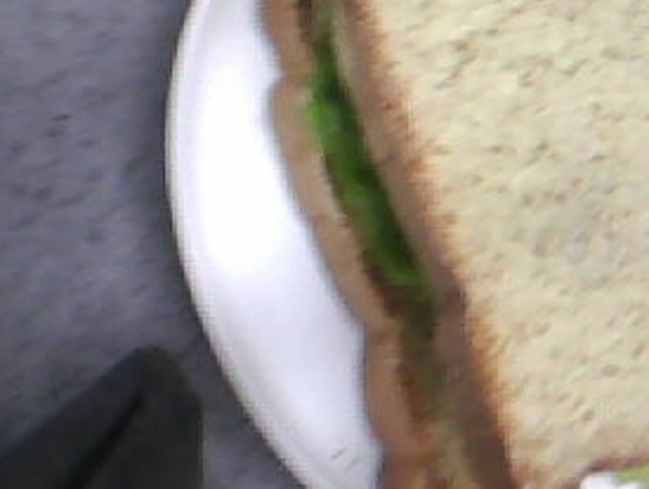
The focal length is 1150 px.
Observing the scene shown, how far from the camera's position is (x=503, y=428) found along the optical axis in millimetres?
215

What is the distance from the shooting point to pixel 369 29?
0.721 feet

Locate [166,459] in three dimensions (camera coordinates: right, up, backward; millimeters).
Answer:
(-14, -19, -108)

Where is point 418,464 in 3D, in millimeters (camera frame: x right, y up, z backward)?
(19, -44, -236)

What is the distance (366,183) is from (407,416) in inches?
1.90

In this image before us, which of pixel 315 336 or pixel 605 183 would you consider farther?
pixel 315 336

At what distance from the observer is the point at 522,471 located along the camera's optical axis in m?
0.21

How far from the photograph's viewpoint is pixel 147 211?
0.24m

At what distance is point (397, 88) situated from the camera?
219 mm

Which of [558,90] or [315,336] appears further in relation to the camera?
[315,336]

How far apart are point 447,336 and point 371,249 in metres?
0.03

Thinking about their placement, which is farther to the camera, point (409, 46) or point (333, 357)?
point (333, 357)

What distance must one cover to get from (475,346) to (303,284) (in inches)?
1.95

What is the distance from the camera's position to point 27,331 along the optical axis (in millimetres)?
231

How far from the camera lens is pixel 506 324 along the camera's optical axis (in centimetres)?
21.9

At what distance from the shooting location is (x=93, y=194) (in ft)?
0.79

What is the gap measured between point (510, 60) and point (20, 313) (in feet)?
0.35

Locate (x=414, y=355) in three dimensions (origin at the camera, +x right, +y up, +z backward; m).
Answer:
(0.018, -0.023, -0.237)

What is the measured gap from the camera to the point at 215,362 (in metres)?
0.24

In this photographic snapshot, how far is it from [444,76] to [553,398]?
65 mm
